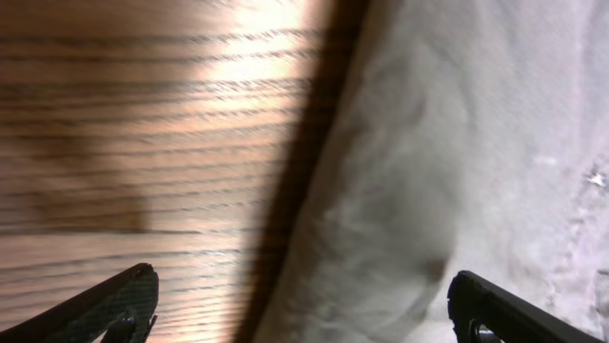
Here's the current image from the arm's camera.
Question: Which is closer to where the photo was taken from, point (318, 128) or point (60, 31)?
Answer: Point (60, 31)

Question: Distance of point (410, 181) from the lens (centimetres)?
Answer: 13.1 cm

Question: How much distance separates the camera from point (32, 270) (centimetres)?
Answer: 10.0 cm

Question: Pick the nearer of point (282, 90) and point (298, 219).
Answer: Point (282, 90)

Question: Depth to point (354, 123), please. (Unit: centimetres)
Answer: 11.7 cm

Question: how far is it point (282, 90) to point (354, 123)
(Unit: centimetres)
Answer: 3.0 cm

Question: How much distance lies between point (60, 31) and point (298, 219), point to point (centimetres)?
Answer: 9.8 cm

